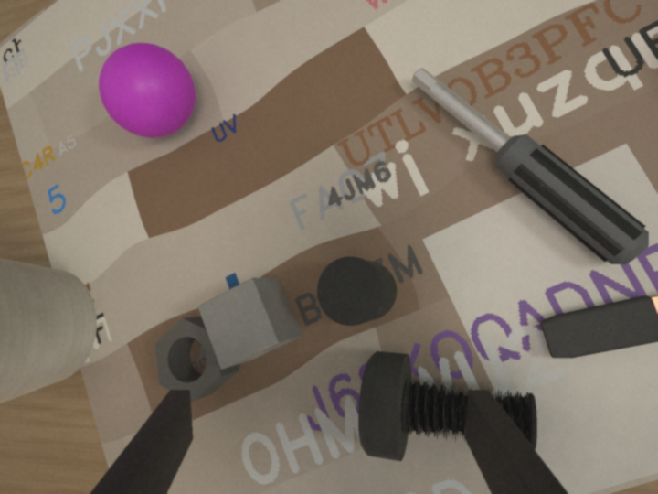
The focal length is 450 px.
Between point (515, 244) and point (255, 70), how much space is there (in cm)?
14.7

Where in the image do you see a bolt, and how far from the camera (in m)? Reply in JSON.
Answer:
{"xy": [420, 408], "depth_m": 0.159}

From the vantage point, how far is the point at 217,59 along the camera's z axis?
0.754 feet

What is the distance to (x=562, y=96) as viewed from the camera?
178mm

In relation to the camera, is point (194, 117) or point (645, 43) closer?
point (645, 43)

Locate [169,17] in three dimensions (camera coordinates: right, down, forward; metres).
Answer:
(-0.086, -0.123, 0.242)

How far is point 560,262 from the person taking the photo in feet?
0.568

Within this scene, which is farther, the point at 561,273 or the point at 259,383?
the point at 259,383

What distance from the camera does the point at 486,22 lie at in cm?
19.0

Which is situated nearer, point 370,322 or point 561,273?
point 561,273

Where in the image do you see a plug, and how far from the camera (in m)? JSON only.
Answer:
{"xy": [602, 327], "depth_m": 0.160}

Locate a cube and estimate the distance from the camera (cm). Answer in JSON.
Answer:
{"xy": [249, 321], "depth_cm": 18.1}

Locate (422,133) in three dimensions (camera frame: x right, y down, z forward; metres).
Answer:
(0.040, -0.049, 0.194)

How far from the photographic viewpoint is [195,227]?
0.739 feet

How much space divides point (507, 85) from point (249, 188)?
123 mm

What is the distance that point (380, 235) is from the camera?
19.6cm

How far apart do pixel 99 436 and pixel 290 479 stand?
4.27 inches

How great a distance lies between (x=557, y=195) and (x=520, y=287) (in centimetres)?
3.9

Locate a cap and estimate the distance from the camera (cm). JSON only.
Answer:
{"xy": [355, 291], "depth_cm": 16.6}

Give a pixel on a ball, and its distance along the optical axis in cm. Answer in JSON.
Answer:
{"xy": [146, 90], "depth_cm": 19.5}

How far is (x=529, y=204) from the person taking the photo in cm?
17.8

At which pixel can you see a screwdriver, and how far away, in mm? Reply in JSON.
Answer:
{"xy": [550, 183], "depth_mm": 162}

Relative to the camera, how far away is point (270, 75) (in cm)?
22.0
